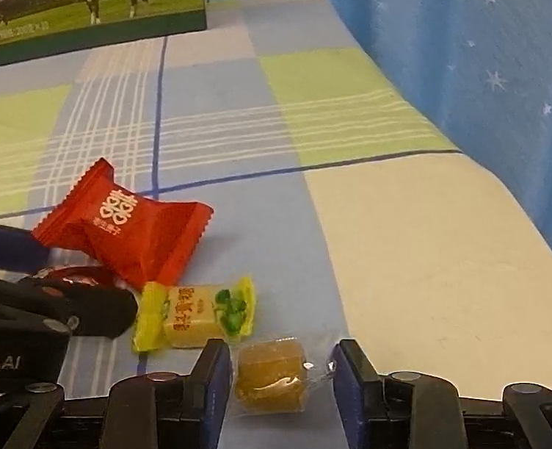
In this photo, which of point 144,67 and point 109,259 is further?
point 144,67

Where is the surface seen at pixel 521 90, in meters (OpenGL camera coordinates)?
(0.324, 0.176, -0.662)

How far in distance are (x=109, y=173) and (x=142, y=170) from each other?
0.153 ft

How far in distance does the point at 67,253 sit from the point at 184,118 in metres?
0.137

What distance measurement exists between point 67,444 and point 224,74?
0.349m

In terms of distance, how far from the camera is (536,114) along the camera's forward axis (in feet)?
2.201

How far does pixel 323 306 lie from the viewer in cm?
21.1

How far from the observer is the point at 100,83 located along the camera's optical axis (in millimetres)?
407

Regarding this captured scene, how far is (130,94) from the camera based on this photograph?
382mm

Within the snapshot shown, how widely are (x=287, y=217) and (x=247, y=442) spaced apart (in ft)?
0.383

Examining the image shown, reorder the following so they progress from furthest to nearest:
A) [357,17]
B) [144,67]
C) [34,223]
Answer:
[357,17]
[144,67]
[34,223]

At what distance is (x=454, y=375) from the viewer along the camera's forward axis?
0.180 m

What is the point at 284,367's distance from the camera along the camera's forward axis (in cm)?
15.2

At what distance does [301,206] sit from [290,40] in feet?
0.781

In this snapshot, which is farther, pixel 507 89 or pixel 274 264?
pixel 507 89

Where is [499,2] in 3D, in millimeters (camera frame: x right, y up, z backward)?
(278, 276, -607)

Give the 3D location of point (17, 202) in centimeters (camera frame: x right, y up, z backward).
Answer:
(-14.3, 1.2, -28.1)

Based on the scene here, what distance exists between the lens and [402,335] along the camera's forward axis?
0.645 ft

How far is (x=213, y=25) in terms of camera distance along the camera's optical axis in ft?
1.648

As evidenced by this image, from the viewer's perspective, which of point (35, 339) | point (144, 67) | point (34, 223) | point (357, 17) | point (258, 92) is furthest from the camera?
point (357, 17)

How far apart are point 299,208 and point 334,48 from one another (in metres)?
0.220

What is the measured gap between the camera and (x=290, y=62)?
0.409 meters

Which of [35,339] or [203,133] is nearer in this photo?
[35,339]
